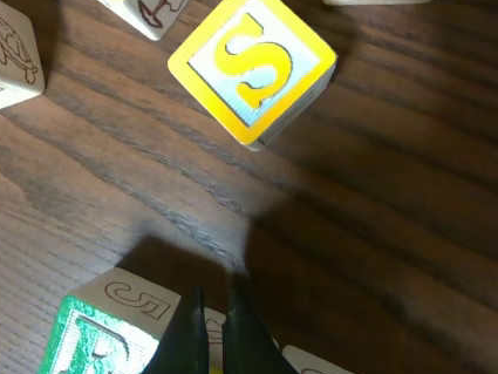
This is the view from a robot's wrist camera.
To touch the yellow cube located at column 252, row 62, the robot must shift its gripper 0.5 inches right, 2.3 inches up and 0.8 inches forward.
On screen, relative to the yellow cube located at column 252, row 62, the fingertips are lower.
